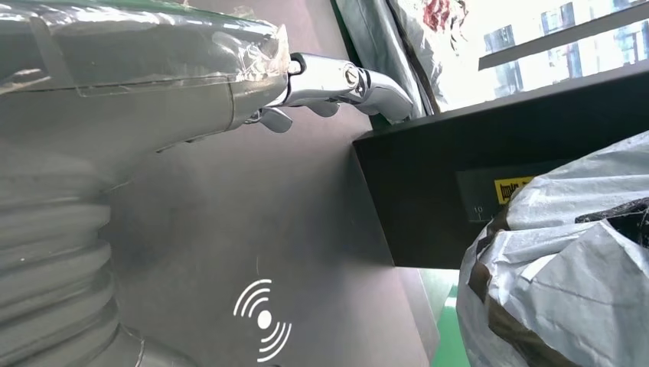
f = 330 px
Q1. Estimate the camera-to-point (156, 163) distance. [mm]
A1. It's about 151 mm away.

